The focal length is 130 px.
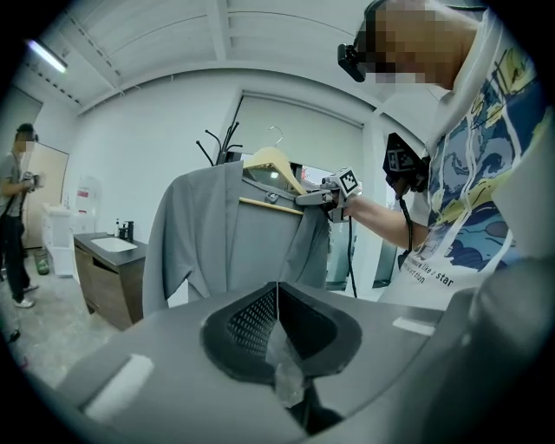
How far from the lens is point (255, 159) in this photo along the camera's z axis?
12.47 inches

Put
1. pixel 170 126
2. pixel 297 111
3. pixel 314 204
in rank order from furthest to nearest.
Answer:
pixel 297 111
pixel 170 126
pixel 314 204

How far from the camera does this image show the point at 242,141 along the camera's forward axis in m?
1.160

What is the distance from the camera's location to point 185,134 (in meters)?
0.946

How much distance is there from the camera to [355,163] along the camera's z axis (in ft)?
4.227

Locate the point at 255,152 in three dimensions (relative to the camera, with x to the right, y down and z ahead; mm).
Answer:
(-212, -664, 1172)

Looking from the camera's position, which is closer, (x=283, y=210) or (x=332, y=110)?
(x=283, y=210)

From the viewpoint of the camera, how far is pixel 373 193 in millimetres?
1162

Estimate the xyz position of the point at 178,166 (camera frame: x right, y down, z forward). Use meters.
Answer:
(-0.870, -0.473, 0.941)

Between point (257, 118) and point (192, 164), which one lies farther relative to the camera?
point (257, 118)

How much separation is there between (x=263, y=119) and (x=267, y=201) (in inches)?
52.32

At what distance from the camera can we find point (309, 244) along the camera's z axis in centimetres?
37.1

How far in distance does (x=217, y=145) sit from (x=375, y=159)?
5.260ft

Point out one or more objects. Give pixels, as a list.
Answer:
- person [15, 225]

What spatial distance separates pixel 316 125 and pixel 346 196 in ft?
4.472

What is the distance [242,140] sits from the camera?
3.806 feet

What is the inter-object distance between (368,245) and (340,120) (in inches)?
58.68

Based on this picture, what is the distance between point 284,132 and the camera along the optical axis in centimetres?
119.5
